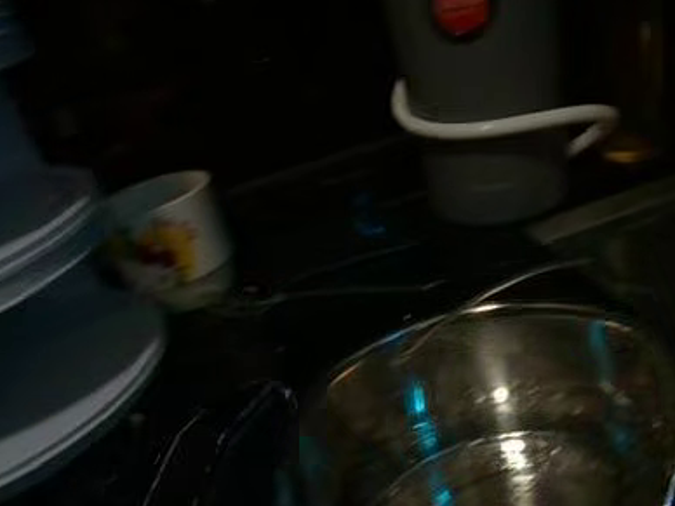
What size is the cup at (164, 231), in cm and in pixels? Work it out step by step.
True size ≈ 10.5 cm
Edges: (149, 179), (188, 309)
Size in pixels = √((188 − 149)² + (309 − 179)²) = 136 px
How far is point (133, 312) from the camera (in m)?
0.49
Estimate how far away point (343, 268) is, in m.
0.53
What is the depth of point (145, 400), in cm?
43.6
